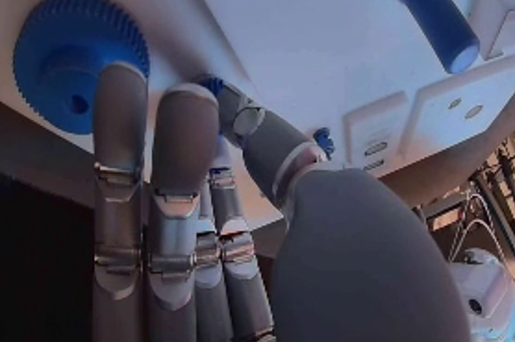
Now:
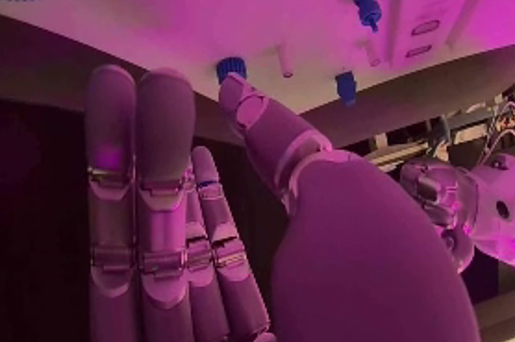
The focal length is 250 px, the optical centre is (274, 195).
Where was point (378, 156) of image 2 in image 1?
hidden
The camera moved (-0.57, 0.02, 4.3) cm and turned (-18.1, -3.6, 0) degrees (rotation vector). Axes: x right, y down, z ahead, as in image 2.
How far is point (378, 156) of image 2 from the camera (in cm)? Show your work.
Match in image 1: hidden, so can't triangulate
Depth ≈ 154.2 cm
